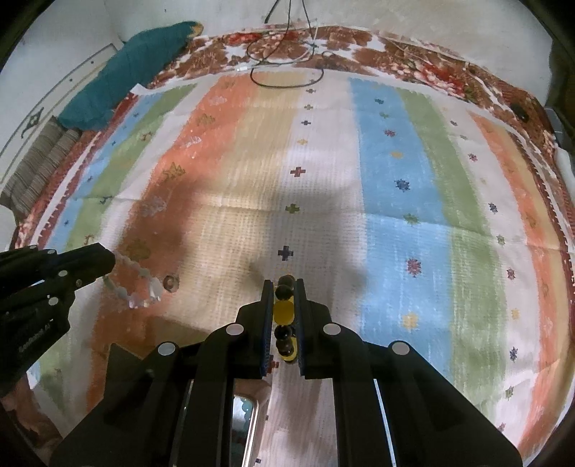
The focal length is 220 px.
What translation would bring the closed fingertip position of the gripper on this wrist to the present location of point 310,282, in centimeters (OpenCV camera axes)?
(2.2, 1.0, 8.6)

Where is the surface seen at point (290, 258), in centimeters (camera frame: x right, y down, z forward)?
(0.4, 2.4, 22.8)

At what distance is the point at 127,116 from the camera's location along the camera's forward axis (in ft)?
1.436

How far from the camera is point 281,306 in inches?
4.46

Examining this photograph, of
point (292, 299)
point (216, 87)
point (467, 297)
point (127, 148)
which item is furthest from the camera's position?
point (216, 87)

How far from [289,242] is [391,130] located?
26.9 cm

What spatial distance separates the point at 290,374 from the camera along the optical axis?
0.176 meters

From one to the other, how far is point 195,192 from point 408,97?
0.488 meters

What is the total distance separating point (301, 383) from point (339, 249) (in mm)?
140

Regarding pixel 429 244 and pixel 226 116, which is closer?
pixel 429 244

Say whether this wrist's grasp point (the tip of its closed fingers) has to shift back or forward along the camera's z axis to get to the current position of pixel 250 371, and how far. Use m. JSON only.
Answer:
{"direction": "back", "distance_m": 0.065}

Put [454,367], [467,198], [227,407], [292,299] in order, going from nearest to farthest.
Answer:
1. [227,407]
2. [292,299]
3. [454,367]
4. [467,198]

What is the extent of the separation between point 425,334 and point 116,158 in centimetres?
59.6

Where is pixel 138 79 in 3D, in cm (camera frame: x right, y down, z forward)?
(-49.3, -51.6, 47.0)

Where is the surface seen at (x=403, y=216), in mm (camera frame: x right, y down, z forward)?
(140, -22, 238)

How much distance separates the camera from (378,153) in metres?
0.291

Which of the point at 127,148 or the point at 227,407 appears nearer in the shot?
the point at 227,407

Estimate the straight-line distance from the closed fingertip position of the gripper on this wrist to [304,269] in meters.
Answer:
0.094

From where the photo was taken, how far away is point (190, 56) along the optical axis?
0.546 metres

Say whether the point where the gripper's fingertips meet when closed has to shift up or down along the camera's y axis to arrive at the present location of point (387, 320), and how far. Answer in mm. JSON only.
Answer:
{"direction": "down", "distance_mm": 48}

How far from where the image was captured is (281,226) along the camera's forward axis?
0.246 metres

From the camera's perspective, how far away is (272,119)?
34.0 cm

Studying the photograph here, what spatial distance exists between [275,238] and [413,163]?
9.16 inches

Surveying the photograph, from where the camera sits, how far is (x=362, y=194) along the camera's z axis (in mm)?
257

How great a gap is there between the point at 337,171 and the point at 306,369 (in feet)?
0.837

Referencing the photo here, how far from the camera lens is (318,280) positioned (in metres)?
0.215

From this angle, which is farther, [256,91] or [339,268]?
[256,91]
